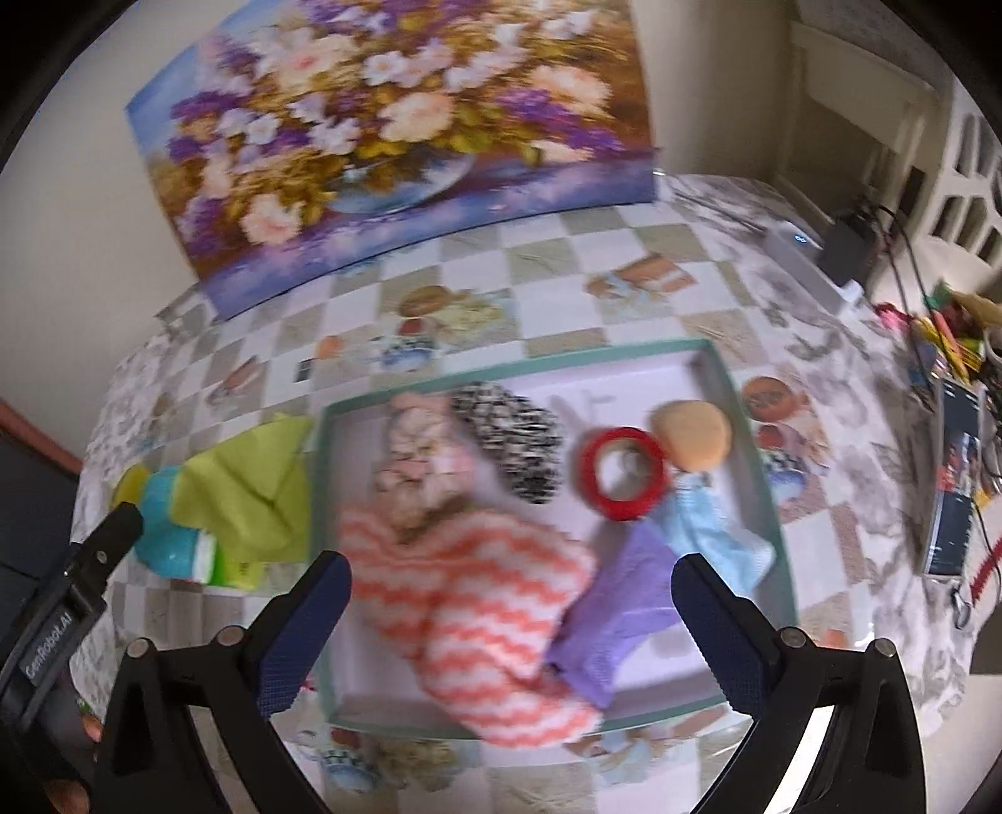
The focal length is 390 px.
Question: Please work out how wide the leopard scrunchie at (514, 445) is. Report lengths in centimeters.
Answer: 4.4 centimeters

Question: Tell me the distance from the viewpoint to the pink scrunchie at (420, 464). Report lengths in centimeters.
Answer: 24.3 centimeters

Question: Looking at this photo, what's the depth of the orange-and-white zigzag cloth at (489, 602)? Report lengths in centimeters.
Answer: 16.6 centimeters

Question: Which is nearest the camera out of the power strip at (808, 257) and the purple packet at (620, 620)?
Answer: The purple packet

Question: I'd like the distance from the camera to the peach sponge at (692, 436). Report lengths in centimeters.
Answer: 22.6 centimeters

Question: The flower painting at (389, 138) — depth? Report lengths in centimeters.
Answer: 28.9 centimeters

